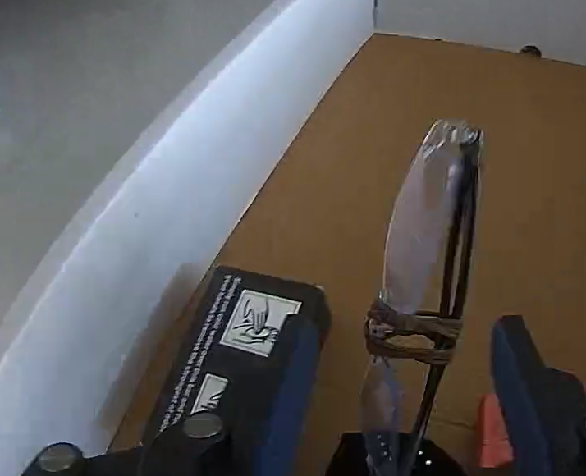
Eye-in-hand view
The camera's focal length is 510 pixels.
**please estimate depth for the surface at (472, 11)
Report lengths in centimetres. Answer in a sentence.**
In this image, the depth of the surface at (472, 11) is roughly 37 cm.

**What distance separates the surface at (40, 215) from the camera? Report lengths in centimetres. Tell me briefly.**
The surface at (40, 215) sits 127 cm from the camera.

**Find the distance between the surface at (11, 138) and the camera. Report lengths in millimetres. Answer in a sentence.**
The estimated depth of the surface at (11, 138) from the camera is 1552 mm.

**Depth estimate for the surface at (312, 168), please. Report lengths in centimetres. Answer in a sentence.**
Along the camera's viewing axis, the surface at (312, 168) is 34 cm out.

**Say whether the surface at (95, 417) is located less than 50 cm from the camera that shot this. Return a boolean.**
True

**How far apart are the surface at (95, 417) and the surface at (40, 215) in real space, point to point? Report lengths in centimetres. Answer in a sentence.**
The surface at (95, 417) and the surface at (40, 215) are 120 cm apart.

